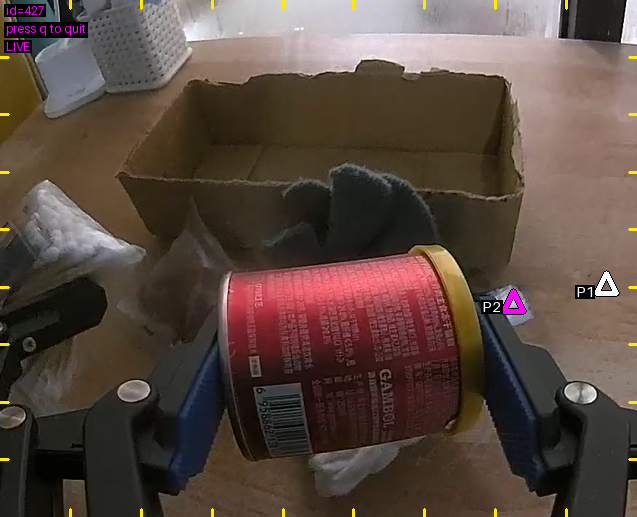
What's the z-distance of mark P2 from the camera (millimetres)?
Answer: 177 mm
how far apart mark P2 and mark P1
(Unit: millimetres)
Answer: 108 mm
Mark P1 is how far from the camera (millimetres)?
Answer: 233 mm
